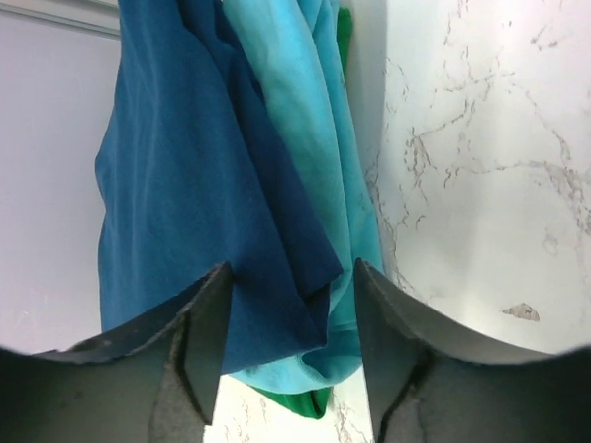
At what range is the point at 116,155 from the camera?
0.23 m

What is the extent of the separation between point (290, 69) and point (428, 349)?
125 millimetres

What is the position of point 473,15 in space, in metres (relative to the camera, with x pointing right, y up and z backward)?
(0.065, 0.076, -0.141)

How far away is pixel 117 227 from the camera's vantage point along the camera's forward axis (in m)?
0.22

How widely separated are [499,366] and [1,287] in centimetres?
39.5

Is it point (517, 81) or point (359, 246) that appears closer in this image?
point (517, 81)

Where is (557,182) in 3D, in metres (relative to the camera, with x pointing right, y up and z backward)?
(0.084, 0.013, -0.123)

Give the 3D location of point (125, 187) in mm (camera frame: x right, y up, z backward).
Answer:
(-97, 19, -219)

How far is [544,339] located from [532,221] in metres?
0.04

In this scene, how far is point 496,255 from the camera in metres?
0.14

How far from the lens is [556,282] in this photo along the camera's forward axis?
125 millimetres

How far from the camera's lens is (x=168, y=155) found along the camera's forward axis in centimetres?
16.1

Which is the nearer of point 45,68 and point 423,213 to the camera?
point 423,213

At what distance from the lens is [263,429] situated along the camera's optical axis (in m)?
0.28

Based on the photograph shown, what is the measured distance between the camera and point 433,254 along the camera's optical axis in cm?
16.1

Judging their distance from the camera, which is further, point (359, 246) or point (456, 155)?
point (359, 246)

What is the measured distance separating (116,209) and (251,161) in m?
0.11

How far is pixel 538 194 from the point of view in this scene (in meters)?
0.13

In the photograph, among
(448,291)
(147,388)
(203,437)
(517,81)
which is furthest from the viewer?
(448,291)

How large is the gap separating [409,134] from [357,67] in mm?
46

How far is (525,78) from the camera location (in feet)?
0.42

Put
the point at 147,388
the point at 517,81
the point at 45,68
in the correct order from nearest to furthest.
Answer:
the point at 147,388
the point at 517,81
the point at 45,68
